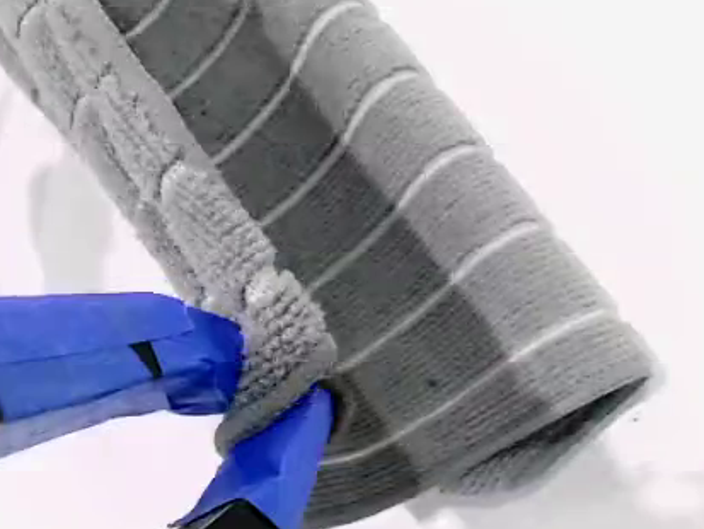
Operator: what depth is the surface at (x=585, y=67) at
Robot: That's 186 millimeters.
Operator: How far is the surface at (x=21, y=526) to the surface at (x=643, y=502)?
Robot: Roughly 234 millimeters in a straight line.
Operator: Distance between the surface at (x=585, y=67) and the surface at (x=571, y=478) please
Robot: Close to 103 millimeters.
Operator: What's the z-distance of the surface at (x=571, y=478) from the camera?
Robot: Close to 196 millimeters.
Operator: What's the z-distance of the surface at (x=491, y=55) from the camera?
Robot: Looks like 199 millimeters.
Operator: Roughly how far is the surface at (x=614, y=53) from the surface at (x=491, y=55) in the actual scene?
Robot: Best guess: 31 millimeters.
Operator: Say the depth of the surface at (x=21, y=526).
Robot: Close to 300 millimeters.
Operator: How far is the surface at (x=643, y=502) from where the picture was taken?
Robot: That's 189 millimeters.
